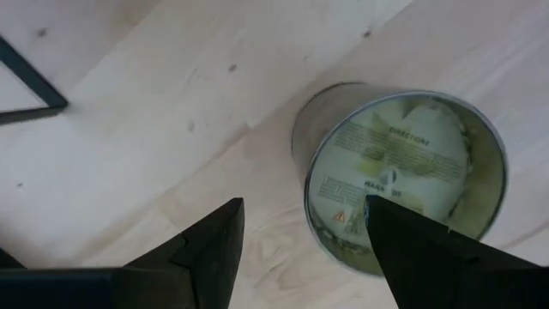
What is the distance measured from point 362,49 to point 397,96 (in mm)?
80

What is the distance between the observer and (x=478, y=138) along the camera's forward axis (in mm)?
110

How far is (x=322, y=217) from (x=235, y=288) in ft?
0.463

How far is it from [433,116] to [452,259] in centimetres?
7.1

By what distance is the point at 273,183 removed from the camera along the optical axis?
0.198 m

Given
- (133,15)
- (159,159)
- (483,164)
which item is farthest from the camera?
(159,159)

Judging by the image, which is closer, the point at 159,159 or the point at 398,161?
the point at 398,161

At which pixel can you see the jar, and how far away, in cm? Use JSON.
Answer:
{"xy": [403, 185], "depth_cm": 12.3}

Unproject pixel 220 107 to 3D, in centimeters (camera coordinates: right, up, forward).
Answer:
(-3.7, 3.3, 18.3)

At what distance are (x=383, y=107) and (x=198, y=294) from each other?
0.093 meters

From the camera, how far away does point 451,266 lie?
60 millimetres

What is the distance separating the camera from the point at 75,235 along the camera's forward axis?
0.702 ft

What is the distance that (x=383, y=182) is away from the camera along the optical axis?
0.123 m

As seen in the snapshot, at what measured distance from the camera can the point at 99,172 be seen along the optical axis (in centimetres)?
19.8

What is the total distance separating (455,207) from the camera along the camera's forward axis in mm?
124

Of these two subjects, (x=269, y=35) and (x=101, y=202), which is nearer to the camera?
(x=269, y=35)

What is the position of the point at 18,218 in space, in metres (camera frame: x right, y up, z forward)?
(-0.197, -0.046, 0.210)

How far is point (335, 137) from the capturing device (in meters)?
0.116
